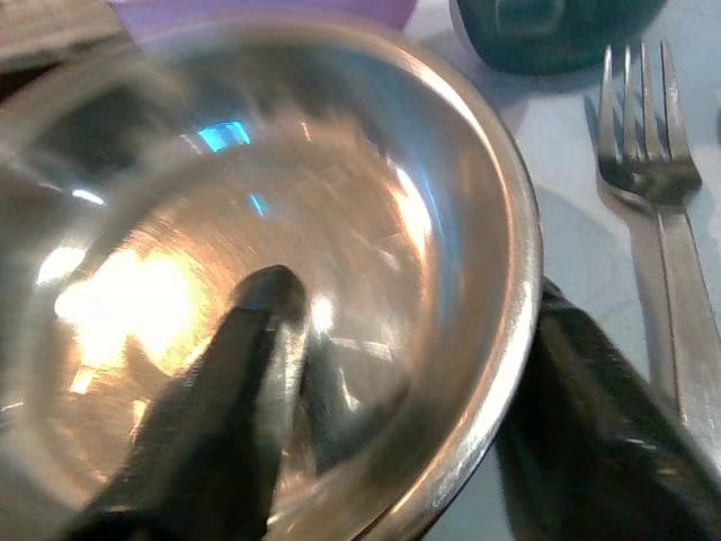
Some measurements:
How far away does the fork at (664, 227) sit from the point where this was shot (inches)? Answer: 4.3
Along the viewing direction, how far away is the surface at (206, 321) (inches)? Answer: 4.9
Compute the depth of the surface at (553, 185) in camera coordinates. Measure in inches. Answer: 5.2
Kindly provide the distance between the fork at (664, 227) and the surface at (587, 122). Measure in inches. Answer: 1.9
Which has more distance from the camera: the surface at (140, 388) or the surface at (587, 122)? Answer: surface at (587, 122)
